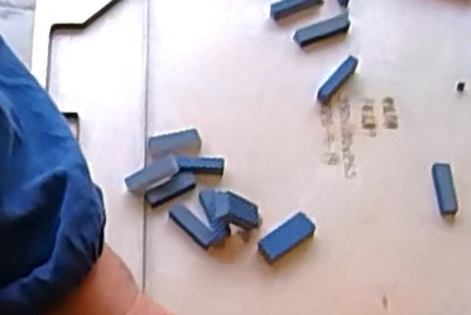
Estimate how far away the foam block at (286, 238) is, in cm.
51.7
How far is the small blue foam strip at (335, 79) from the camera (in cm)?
56.0
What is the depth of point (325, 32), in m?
0.577
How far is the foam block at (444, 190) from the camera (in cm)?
53.2
